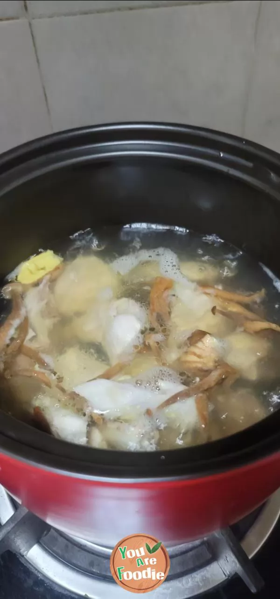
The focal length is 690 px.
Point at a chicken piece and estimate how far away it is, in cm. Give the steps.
Position in the image: (126, 395)
Edges: (77, 393), (185, 388)
Apparent size = √((185 − 77)² + (393 − 388)²) = 108 px
Real size ≈ 7.5 cm
Distance = focal length × real size ÷ apparent size = 690 × 7.5 ÷ 108 = 47.9 cm
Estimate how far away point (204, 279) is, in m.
0.58
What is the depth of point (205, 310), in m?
0.55
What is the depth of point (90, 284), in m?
0.57
